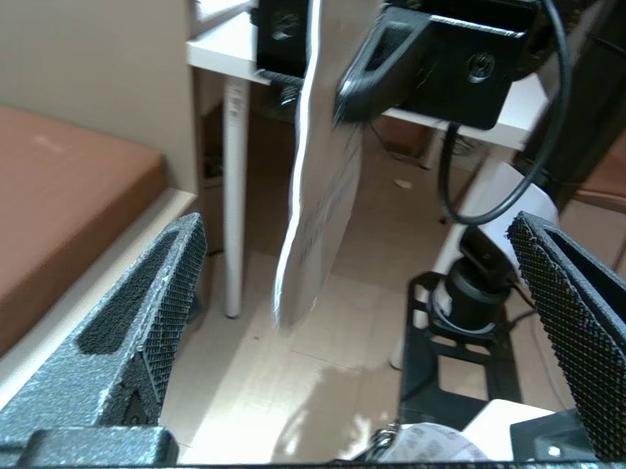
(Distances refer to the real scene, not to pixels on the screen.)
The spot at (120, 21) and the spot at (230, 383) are 79.4 cm apart.
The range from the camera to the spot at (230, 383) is 103.3 cm.
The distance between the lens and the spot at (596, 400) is 8.4 cm.
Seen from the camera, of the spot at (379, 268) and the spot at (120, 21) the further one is the spot at (379, 268).
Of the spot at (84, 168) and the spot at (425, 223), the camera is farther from the spot at (425, 223).
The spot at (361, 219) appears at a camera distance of 162.9 cm.
